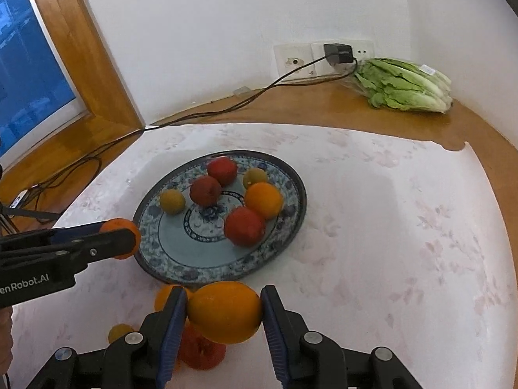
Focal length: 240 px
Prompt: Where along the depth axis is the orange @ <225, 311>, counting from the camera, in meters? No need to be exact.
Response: 0.10

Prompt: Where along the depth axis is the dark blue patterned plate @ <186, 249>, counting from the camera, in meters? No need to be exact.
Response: 0.22

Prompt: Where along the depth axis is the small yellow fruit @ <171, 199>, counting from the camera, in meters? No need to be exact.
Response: 0.24

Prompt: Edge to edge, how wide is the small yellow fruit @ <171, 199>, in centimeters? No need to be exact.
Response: 3

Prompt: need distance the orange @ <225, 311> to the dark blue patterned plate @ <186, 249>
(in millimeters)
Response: 125

